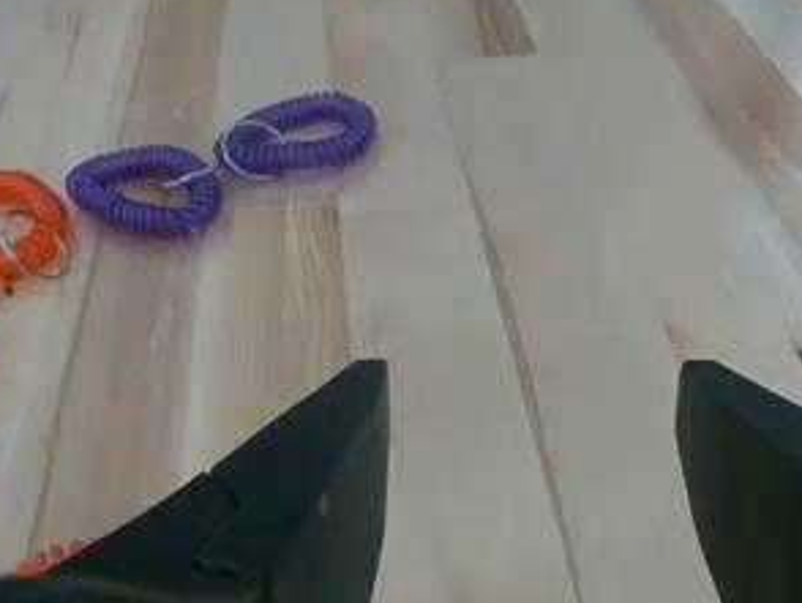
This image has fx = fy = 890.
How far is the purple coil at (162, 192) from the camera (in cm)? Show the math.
Actual size ≈ 5.3 cm
Edge pixels: (69, 192), (222, 192)
Size in the image = 222 - 69 = 153 px
Depth = focal length * actual size / size in the image = 890 * 5.3 / 153 = 30.8 cm
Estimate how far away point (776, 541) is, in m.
0.081
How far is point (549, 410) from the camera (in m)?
0.235
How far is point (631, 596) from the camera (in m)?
0.195
